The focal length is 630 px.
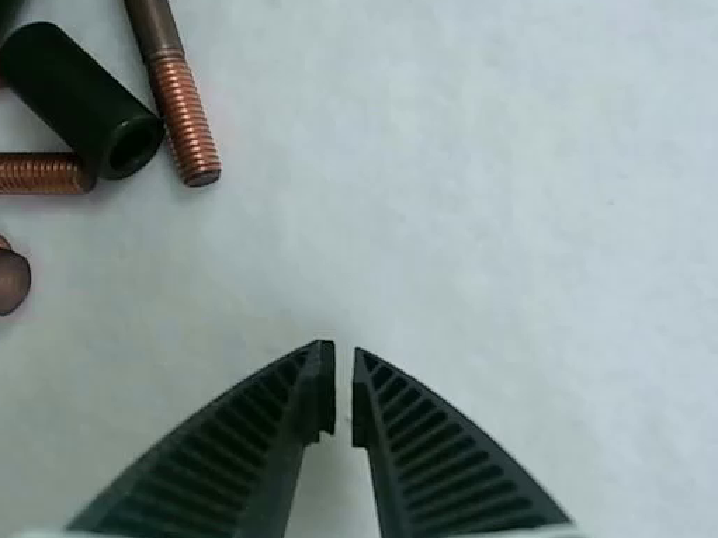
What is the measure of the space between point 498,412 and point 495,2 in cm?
9.4

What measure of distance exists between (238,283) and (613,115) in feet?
0.306

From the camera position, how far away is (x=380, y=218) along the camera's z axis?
146 millimetres

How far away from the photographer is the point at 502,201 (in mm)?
143

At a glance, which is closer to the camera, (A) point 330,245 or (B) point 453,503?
(B) point 453,503

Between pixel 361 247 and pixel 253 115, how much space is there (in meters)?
0.041

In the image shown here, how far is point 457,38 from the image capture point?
0.148 metres

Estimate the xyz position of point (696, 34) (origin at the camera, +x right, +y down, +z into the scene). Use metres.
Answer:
(0.076, -0.053, 0.142)

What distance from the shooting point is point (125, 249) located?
0.498 feet

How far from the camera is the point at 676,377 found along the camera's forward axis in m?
0.135

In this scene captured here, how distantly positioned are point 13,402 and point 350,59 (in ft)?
0.371

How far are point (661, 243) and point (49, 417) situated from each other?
0.144 meters

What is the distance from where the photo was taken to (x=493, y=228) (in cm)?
14.2

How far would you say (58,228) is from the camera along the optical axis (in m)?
0.154

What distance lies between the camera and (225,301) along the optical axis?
148mm

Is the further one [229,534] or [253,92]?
[253,92]

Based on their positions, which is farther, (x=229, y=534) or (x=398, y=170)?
(x=398, y=170)

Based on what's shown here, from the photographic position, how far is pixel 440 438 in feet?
0.339

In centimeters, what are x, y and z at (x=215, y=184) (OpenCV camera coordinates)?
(-3.4, -2.0, 15.1)

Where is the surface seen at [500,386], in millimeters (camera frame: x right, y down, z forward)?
(31, 26, 139)

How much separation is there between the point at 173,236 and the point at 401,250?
0.054m
